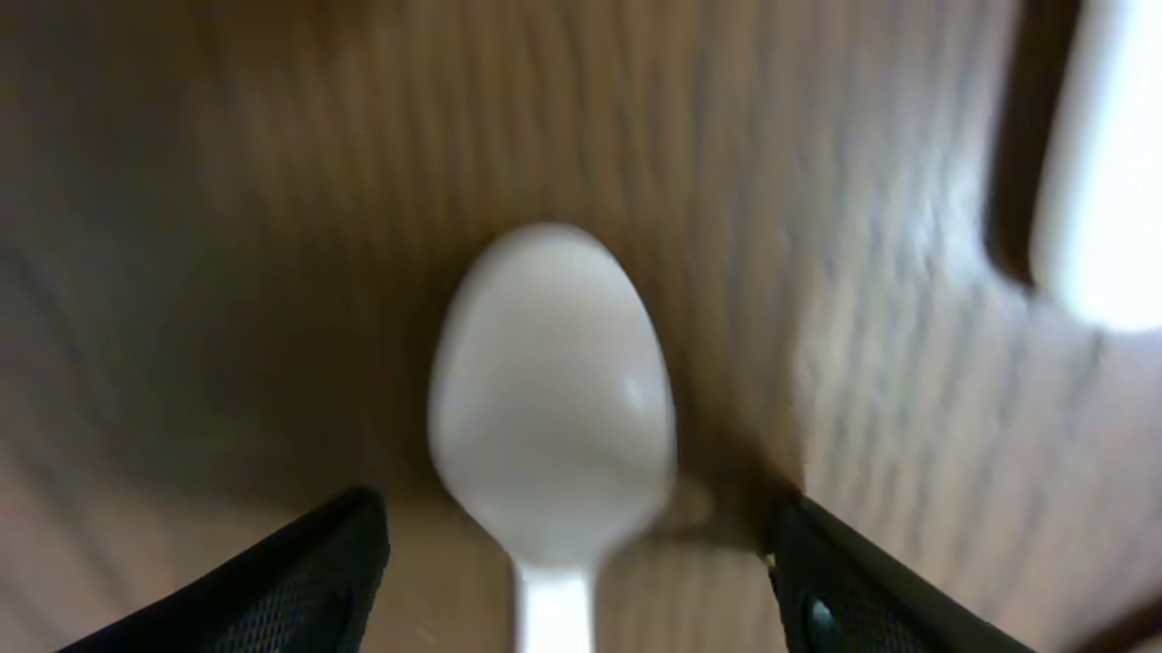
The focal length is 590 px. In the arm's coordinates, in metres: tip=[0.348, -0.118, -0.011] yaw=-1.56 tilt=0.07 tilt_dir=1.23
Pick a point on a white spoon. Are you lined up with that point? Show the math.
White spoon: at (552, 399)
Going straight down, the gripper lands at: (574, 540)
Error right in the picture ≈ -0.004 m
Error up in the picture ≈ 0.027 m
Picture right, in the arm's axes = (cos(yaw), sin(yaw)) = (cos(-1.56), sin(-1.56)) = (0.011, -1.000)
Picture up, in the arm's axes = (-sin(yaw), cos(yaw)) = (1.000, 0.011)
Move = error right · picture right + error up · picture up = -0.004 · (0.011, -1.000) + 0.027 · (1.000, 0.011) = (0.027, 0.004) m
New position = tip + move = (0.348, -0.118) + (0.027, 0.004) = (0.375, -0.114) m
Length of the move = √(0.027² + 0.004²) = 0.027 m
Lined up (within 0.02 m)? 0.027 ≥ 0.02, so no
